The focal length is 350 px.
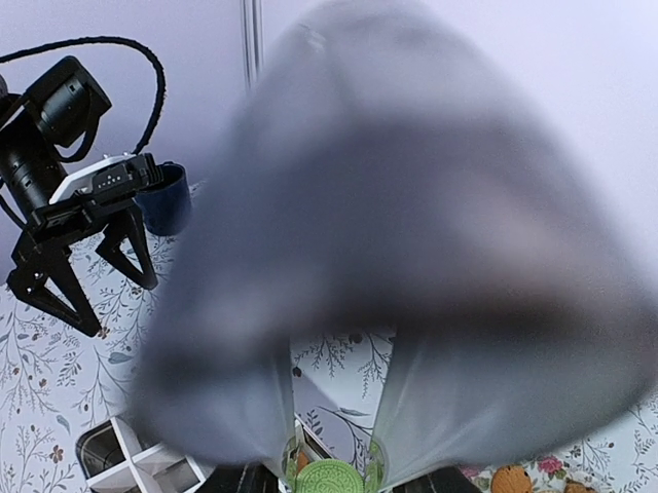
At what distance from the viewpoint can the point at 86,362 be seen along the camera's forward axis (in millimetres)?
325

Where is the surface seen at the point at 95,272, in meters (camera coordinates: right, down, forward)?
(-0.348, 0.042, 0.438)

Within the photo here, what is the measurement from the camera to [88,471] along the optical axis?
0.632 ft

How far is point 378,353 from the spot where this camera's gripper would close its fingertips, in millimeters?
275

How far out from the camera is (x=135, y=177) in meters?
0.217

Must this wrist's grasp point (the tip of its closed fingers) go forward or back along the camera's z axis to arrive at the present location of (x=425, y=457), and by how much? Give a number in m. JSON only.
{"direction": "back", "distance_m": 0.029}

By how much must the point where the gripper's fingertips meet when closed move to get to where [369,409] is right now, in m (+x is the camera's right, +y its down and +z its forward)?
(0.036, 0.104, 0.214)

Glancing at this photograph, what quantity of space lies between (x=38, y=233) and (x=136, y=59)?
0.441 m

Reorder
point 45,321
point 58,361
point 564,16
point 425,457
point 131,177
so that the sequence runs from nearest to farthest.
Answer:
point 425,457, point 131,177, point 564,16, point 58,361, point 45,321

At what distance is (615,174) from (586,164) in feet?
0.126

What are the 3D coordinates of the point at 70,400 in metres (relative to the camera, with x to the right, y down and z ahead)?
(-0.285, 0.171, 0.285)

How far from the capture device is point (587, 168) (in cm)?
33.1

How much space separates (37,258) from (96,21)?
45.8cm

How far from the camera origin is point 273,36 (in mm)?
592

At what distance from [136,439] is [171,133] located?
550 mm

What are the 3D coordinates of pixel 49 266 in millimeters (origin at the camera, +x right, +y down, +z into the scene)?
(-197, 15, 192)

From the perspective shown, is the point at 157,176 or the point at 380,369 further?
the point at 380,369

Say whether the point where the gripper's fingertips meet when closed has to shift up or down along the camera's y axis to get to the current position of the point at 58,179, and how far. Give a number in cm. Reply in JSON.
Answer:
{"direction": "up", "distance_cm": 10.9}

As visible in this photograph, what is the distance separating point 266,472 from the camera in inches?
2.69

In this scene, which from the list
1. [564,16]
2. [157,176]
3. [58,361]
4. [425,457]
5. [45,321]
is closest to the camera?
[425,457]

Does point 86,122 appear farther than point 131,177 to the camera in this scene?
Yes

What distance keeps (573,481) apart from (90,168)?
492 mm

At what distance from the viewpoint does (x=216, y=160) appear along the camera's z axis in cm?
71.3

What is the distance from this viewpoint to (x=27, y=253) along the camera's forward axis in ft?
0.621

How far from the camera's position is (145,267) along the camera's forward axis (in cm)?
29.9

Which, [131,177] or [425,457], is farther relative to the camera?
[131,177]

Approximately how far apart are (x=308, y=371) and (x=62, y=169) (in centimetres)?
30.8
